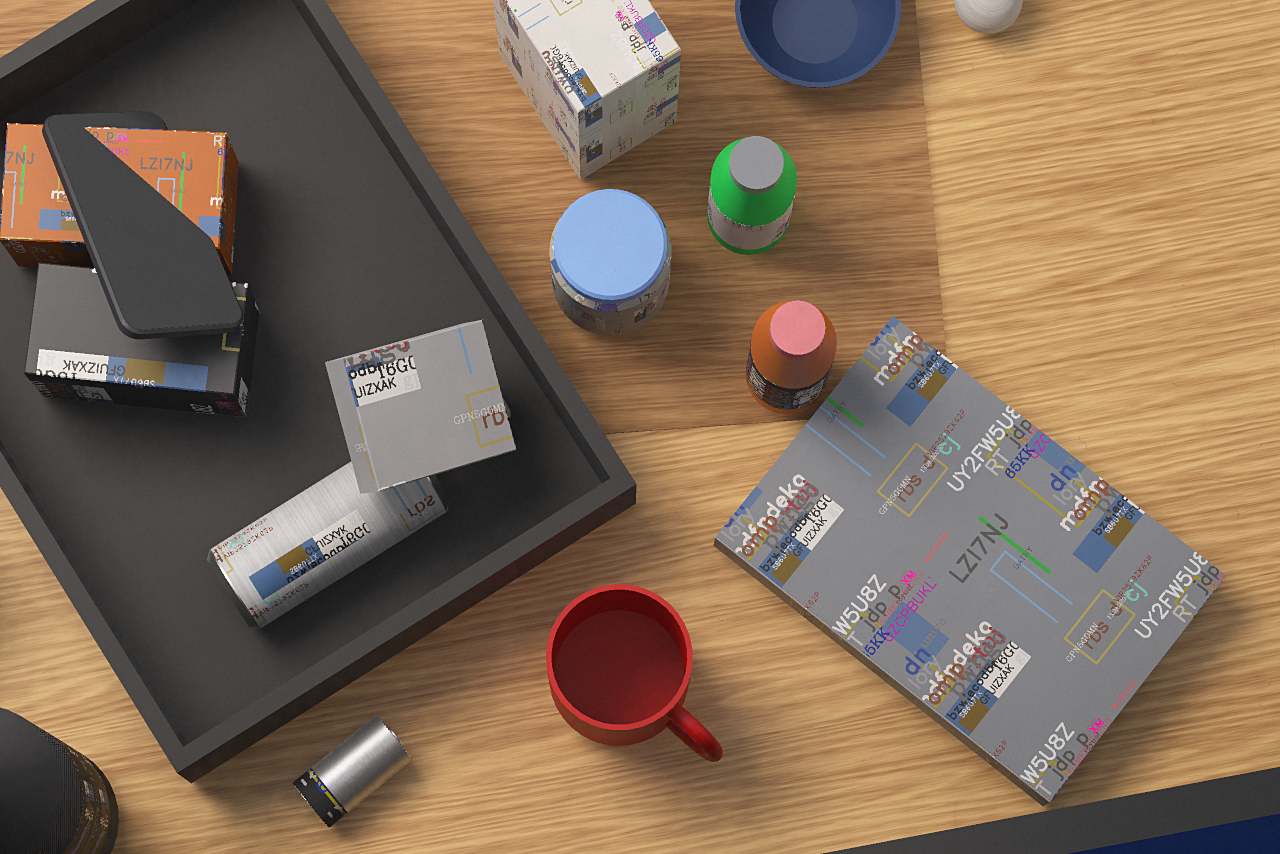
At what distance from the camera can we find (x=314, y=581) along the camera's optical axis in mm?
2188

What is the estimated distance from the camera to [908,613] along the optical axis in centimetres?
219.6

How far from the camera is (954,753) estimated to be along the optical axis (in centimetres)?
222.0

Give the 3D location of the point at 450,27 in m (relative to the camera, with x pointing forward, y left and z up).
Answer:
(2.287, 0.112, 0.235)

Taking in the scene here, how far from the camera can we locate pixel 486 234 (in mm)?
2266

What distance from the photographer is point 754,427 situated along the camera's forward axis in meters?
2.250

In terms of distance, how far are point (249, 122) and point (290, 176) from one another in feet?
0.133

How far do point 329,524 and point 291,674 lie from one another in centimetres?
9.8

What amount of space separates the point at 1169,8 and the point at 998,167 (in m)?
0.141

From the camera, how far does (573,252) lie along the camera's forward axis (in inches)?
85.22

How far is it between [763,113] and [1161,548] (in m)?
0.346

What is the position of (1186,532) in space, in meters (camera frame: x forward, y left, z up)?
(2.242, -0.315, -0.061)

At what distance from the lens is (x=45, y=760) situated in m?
1.975

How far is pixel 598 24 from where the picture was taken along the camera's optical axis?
2.121 metres
